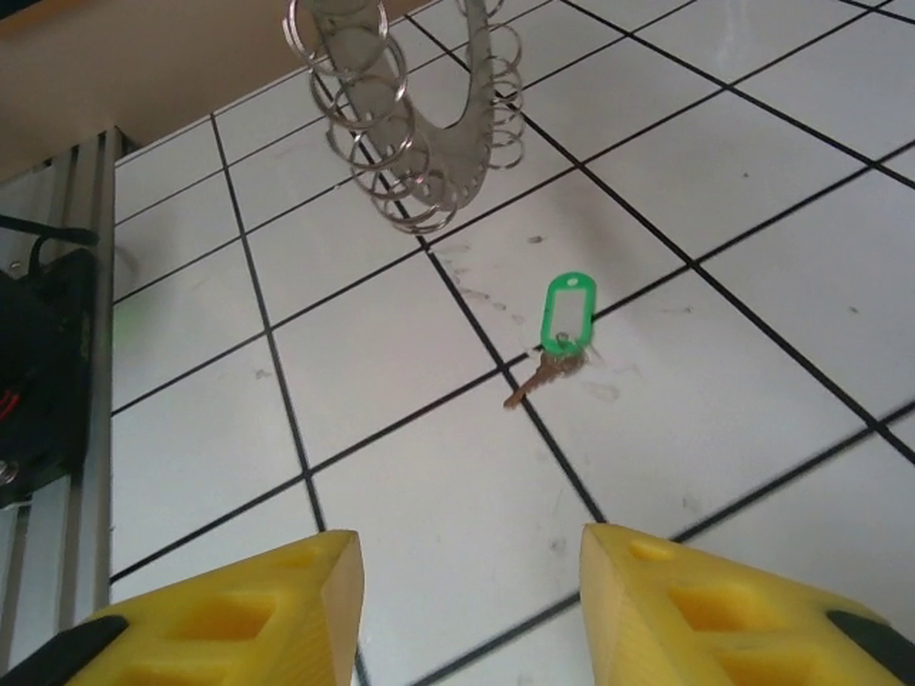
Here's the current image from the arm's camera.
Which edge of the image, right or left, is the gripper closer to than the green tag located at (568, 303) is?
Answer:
Left.
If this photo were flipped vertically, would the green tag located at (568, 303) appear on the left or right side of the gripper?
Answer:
Right.
